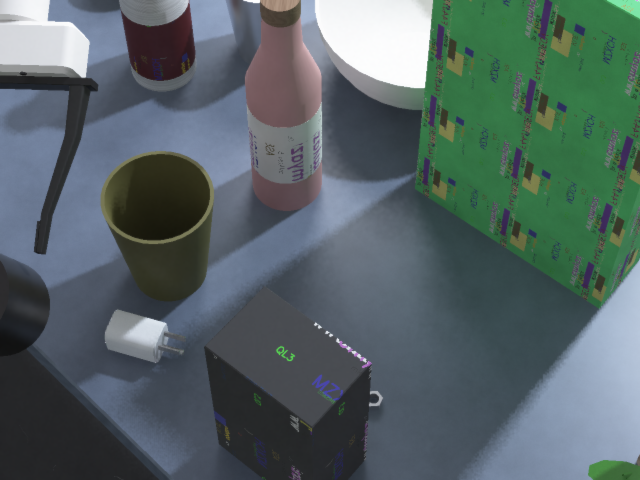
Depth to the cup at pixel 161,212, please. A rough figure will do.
The cup at pixel 161,212 sits about 1115 mm away.
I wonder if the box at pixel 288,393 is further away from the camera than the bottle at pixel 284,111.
No.
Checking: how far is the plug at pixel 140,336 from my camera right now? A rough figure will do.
Roughly 1062 mm.
